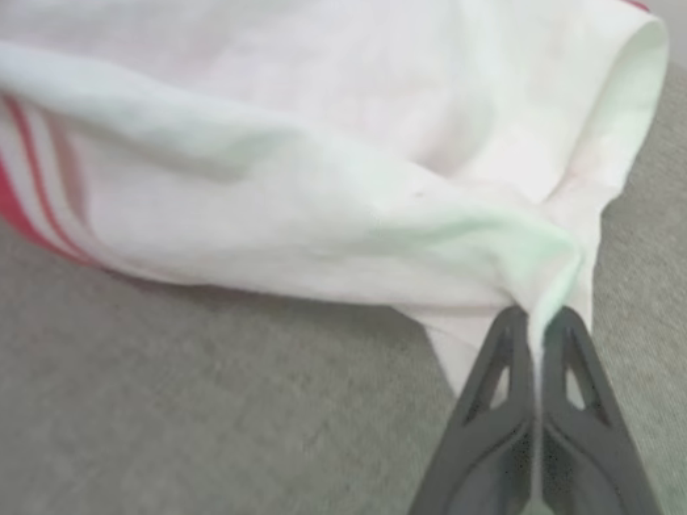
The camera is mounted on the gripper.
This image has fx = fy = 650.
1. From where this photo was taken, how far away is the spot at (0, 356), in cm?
15.9
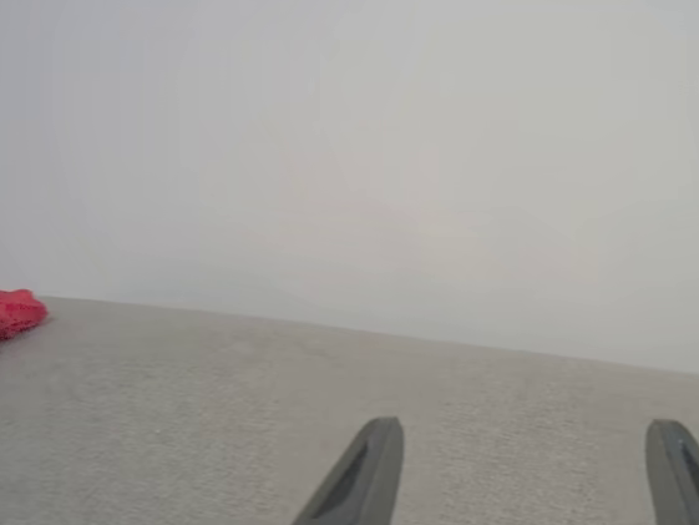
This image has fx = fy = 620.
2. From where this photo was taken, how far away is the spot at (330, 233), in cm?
64.6
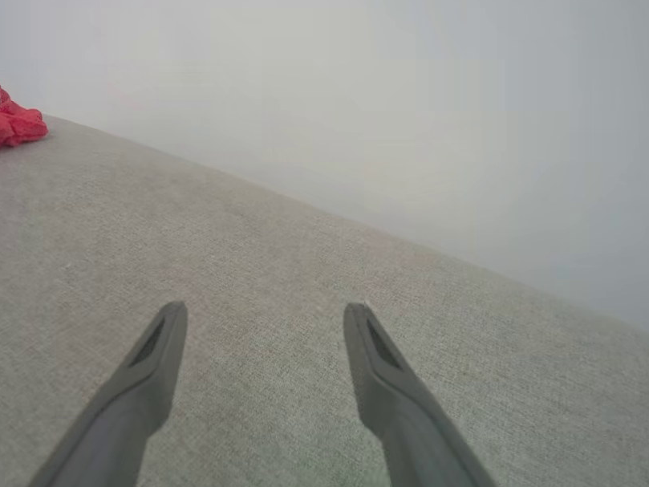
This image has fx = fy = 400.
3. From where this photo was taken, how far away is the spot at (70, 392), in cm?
15.0
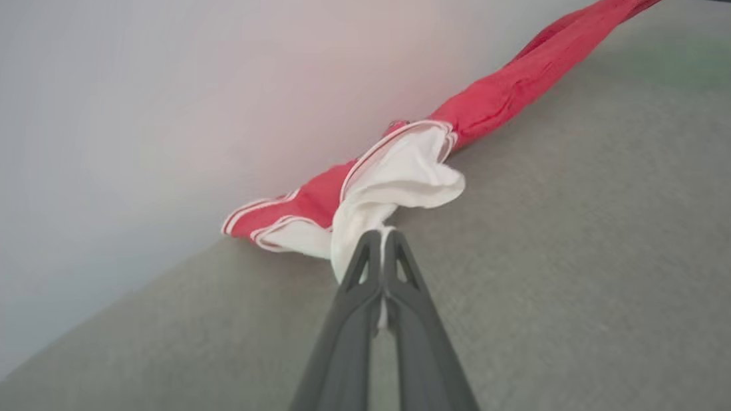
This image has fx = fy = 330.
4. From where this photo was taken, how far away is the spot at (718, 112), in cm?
23.7
